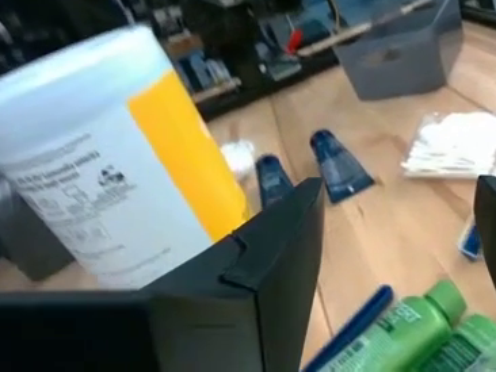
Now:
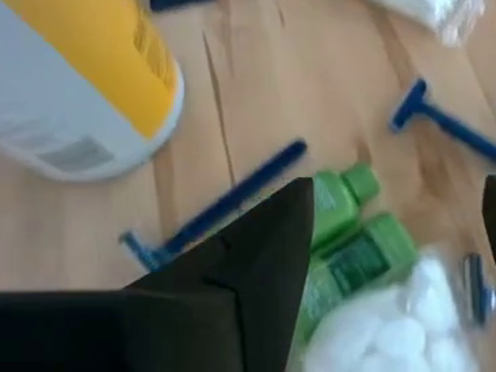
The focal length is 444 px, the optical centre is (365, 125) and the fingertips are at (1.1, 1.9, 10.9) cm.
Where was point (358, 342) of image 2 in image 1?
out of view
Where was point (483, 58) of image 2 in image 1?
out of view
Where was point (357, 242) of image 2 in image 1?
[449, 344]
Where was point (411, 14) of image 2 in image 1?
[462, 174]
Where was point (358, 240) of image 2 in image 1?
[450, 342]
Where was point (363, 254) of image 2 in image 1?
[456, 352]
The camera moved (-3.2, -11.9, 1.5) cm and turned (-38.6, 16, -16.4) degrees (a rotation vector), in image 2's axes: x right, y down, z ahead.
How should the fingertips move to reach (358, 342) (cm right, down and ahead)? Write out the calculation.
In image 1: out of view, so can't triangulate
Depth ≈ 21.5 cm
Right of the camera = (x - centre x) × depth / focal length = (358 - 365) × 21.5 / 444 = -0.3 cm
Down from the camera = (y - centre y) × depth / focal length = (342 - 125) × 21.5 / 444 = 10.5 cm
Offset = (right, down, depth) - fingertips = (-0.3, 10.5, 21.5) - (1.1, 1.9, 10.9) = (-1.4, 8.6, 10.6) cm
Is that point where the fingertips would close? no
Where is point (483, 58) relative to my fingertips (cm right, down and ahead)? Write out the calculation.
In image 1: out of view, so can't triangulate
Depth ≈ 31.5 cm
Right of the camera = (x - centre x) × depth / focal length = (483 - 365) × 31.5 / 444 = 8.4 cm
Down from the camera = (y - centre y) × depth / focal length = (58 - 125) × 31.5 / 444 = -4.8 cm
Offset = (right, down, depth) - fingertips = (8.4, -4.8, 31.5) - (1.1, 1.9, 10.9) = (7.3, -6.7, 20.6) cm
Is that point where the fingertips would close? no
